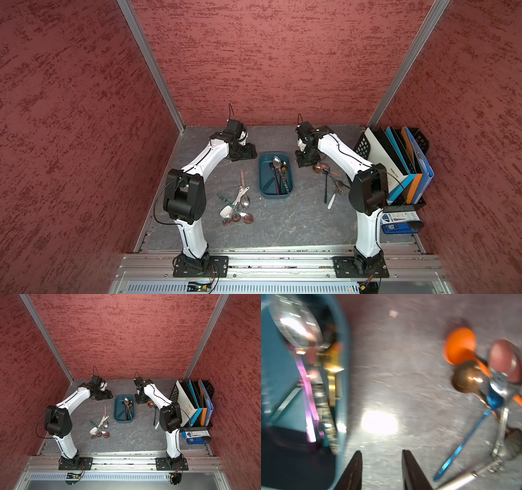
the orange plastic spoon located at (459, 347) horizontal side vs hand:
right
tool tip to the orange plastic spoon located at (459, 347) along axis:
10.9 centimeters
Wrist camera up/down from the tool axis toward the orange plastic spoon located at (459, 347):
up
